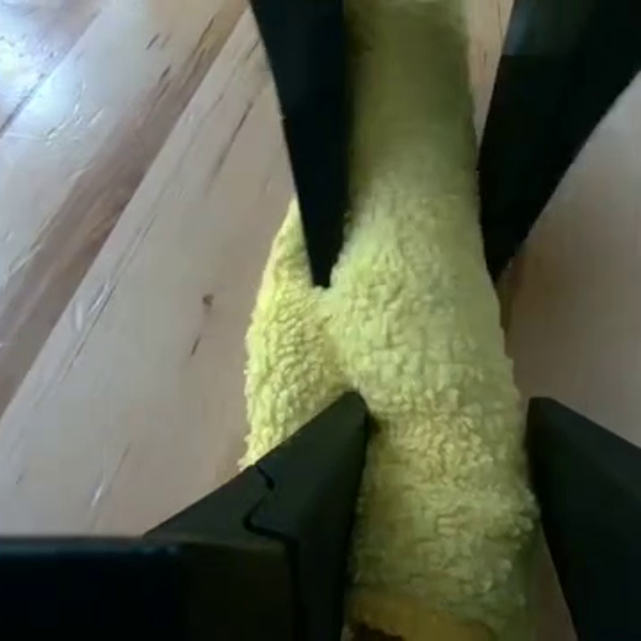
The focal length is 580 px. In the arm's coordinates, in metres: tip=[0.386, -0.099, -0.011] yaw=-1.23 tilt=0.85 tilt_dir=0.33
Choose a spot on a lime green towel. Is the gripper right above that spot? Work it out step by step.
Lime green towel: pixel (394, 335)
Where the gripper would land: (458, 426)
Gap right in the picture: about -0.013 m
Gap up in the picture: about 0.012 m
Picture right, in the arm's axes = (cos(yaw), sin(yaw)) = (cos(-1.23), sin(-1.23)) = (0.334, -0.942)
Picture up, in the arm's axes = (-sin(yaw), cos(yaw)) = (0.942, 0.334)
Move = gap right * picture right + gap up * picture up = -0.013 * (0.334, -0.942) + 0.012 * (0.942, 0.334) = (0.007, 0.016) m
Target = tip + move = (0.386, -0.099) + (0.007, 0.016) = (0.393, -0.083) m
Distance to move = sqrt(0.007^2 + 0.016^2) = 0.017 m
Lined up (within 0.02 m)? 0.017 < 0.02, so yes
